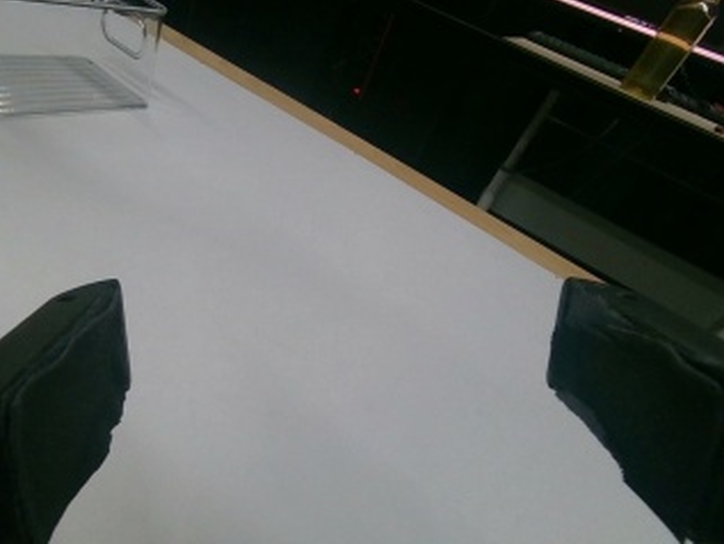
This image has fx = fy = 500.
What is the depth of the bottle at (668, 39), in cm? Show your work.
Actual size ≈ 7.1 cm
Edge pixels: (658, 32), (687, 54)
Size in pixels = √((687 - 658)² + (54 - 32)²) = 36 px
Depth = focal length × actual size / size in pixels = 500 × 7.1 / 36 = 98.6 cm
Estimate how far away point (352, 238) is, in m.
0.332
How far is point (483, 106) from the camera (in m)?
1.585
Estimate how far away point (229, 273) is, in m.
0.261
